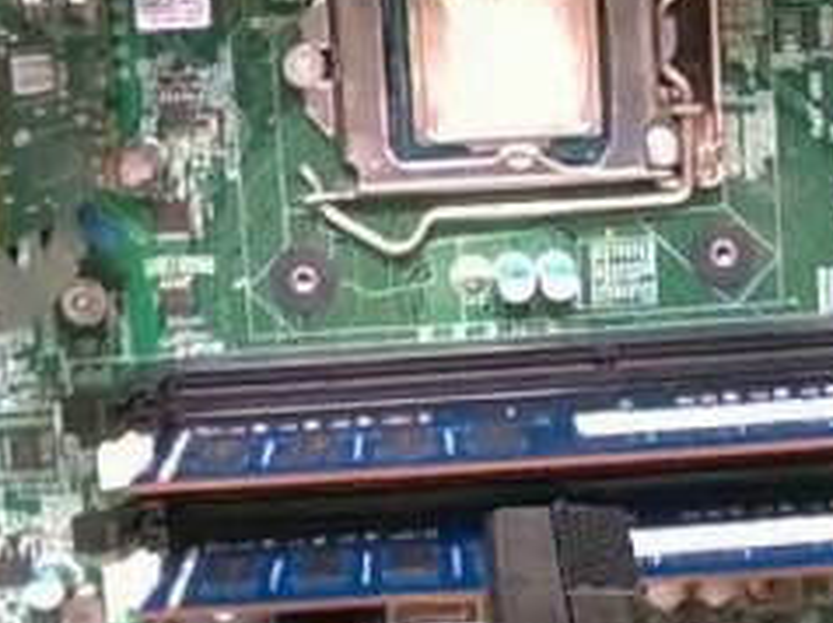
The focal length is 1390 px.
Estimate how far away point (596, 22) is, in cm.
24.0
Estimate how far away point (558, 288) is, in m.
0.240
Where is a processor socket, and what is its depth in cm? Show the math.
Position in the image: (502, 57)
Opposite edges: (284, 67), (714, 43)
Span in the image = sqrt((714 - 284)^2 + (67 - 43)^2) = 431 px
Actual span ≈ 7.6 cm
Distance from the camera = focal length * actual span / span in the image = 1390 * 7.6 / 431 = 24.5 cm
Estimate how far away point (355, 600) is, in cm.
22.1
